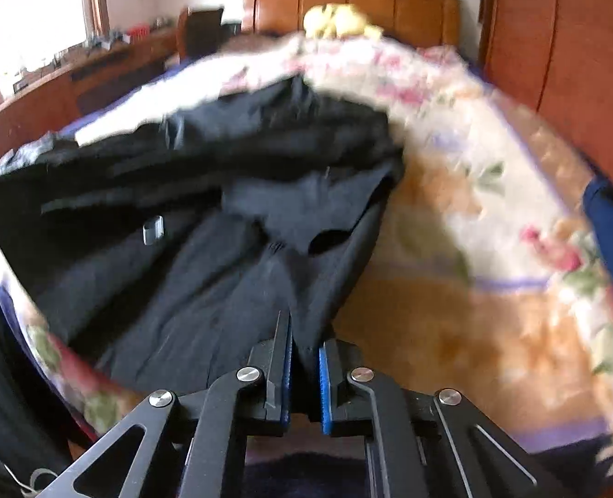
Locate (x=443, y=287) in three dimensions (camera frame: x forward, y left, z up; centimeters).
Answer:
(26.2, -13.5, -3.8)

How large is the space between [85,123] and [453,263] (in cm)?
110.5

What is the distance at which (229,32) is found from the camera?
4.902 ft

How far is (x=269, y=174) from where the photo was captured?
0.283m

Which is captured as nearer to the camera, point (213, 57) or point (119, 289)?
point (119, 289)

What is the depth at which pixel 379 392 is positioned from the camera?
70mm

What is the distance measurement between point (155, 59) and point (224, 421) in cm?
215.5

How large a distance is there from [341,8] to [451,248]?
1.758m

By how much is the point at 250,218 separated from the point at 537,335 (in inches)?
12.21

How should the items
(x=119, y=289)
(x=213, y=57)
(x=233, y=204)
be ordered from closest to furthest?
(x=119, y=289) < (x=233, y=204) < (x=213, y=57)

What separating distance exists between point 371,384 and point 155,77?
84.11 inches

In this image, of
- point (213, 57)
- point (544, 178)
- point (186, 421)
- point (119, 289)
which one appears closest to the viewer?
point (186, 421)

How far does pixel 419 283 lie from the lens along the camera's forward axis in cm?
26.6

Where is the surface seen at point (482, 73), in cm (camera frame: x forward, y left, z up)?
(113.3, -96.7, 95.5)

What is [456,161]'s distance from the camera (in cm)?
44.8

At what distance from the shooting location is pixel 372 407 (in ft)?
0.218

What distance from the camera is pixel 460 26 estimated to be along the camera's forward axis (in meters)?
1.326

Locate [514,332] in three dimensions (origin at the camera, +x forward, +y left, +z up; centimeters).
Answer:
(21.8, -20.2, -8.2)

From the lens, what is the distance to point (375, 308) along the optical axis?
0.248 m

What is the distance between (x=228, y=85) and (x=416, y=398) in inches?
39.12

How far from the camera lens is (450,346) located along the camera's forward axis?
21.8cm

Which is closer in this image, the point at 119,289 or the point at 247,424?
the point at 247,424

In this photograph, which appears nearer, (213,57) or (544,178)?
(544,178)
